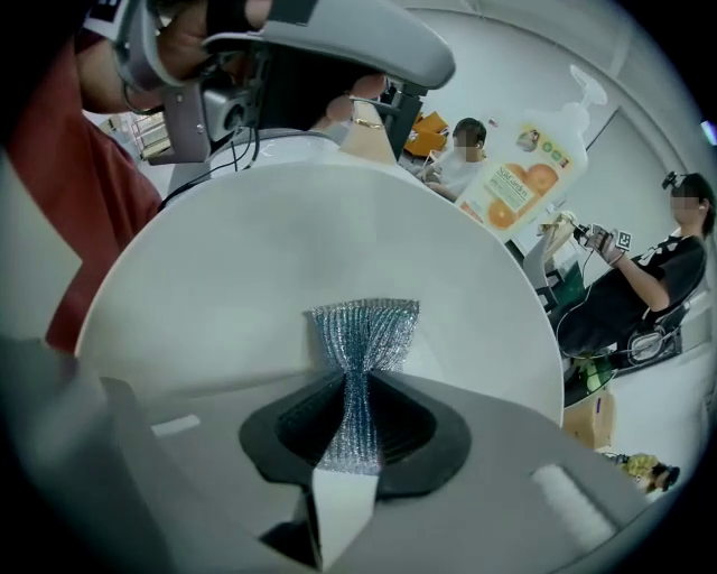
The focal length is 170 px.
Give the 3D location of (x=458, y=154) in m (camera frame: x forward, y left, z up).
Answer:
(0.969, -0.754, 1.001)

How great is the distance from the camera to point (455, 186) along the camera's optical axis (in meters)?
1.089

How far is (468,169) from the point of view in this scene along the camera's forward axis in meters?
0.957

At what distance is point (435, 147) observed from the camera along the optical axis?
2.068 m

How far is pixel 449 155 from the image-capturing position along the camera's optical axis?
41.09 inches

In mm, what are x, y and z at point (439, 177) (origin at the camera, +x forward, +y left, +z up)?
(1188, -677, 912)

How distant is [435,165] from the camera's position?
1.193 metres

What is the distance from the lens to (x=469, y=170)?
95.3 centimetres

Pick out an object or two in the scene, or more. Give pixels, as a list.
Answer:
- pan (279, 258)
- scrubber (365, 334)

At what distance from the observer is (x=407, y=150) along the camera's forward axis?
2.137 metres

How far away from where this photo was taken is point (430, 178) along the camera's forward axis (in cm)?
126.1
